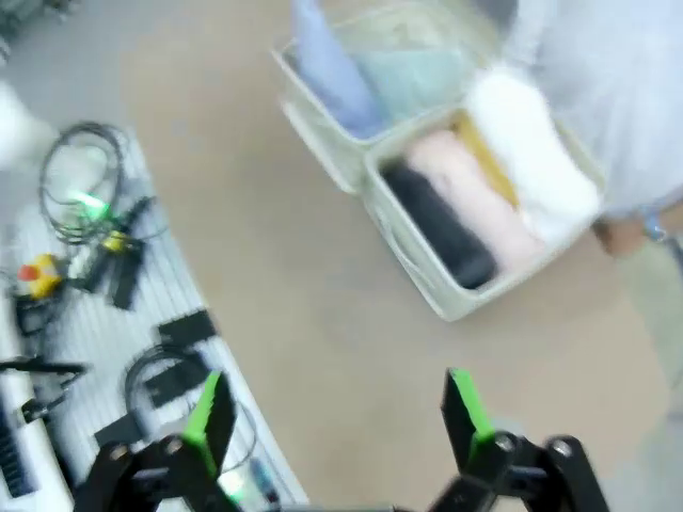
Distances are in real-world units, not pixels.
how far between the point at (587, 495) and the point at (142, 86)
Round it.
They're about 88 centimetres apart.
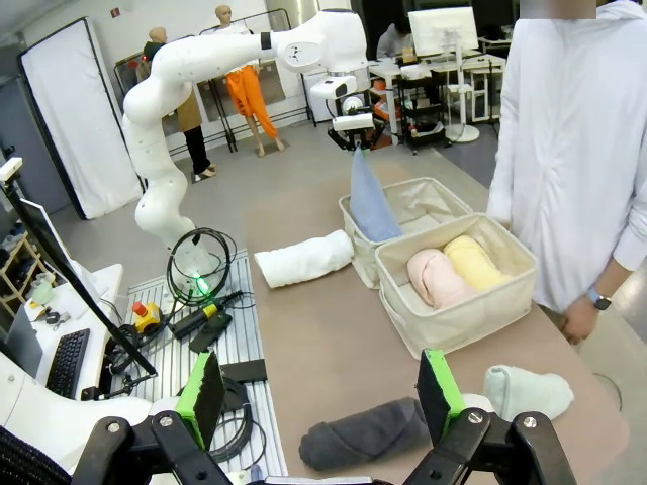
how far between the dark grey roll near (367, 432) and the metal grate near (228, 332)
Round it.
They're about 61 centimetres apart.
